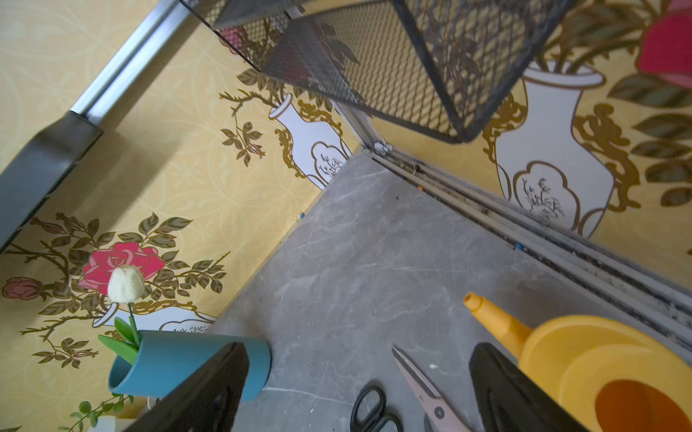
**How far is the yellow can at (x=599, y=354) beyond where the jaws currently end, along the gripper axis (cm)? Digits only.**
5

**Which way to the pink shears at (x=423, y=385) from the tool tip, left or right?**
right

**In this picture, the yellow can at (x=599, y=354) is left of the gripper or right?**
right

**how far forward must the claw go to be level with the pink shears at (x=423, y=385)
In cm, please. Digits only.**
13

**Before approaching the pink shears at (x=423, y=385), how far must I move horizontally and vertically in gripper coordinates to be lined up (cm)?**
9 to the right, 24 down

